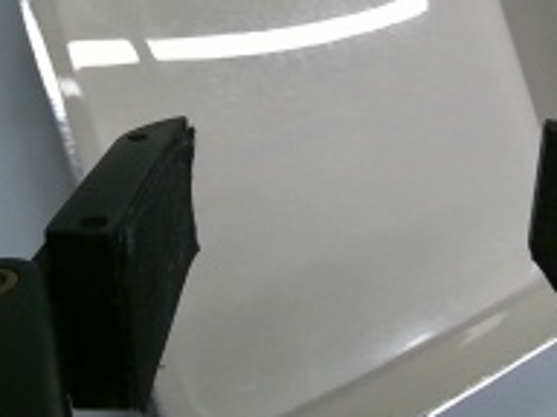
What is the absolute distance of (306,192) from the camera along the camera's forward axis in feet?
0.563

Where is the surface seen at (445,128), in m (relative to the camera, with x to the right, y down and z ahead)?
(0.051, -0.024, 0.188)

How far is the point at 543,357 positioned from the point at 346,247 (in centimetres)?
7.7

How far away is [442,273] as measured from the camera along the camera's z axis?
18.5 cm

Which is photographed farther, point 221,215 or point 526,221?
point 526,221

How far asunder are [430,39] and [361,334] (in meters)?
0.090

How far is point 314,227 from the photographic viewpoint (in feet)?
0.565

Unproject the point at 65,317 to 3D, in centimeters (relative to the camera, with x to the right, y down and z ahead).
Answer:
(-2.5, 1.3, 7.6)

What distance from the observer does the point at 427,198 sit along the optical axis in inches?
7.28

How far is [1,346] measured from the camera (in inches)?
2.47

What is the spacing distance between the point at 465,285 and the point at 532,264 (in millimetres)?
27

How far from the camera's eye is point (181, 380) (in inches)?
6.18

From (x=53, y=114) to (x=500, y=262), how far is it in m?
0.135

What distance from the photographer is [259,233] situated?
0.547 feet

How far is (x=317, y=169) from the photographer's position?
17.3 centimetres

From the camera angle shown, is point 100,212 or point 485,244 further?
point 485,244

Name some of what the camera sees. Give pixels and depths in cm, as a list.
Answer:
- square plate (297,143): 17.1 cm

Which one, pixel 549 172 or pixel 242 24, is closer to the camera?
pixel 549 172
